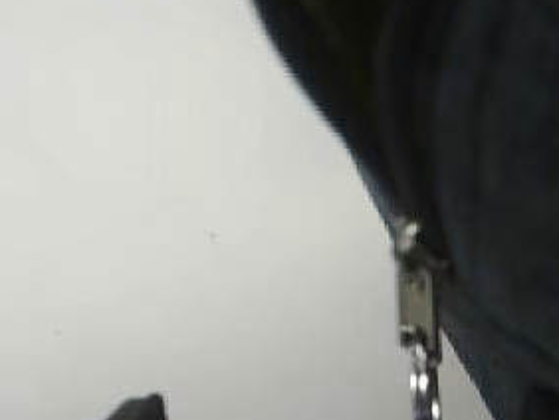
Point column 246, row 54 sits 256 mm from the camera.
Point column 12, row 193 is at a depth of 244 mm.
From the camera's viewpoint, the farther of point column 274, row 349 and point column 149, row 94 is point column 149, row 94.
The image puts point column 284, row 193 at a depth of 227 mm.
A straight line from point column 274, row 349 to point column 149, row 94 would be 84 mm long.
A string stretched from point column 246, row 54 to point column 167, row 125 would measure 29 mm.
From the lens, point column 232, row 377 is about 201 mm away.
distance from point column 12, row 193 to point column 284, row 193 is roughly 68 mm
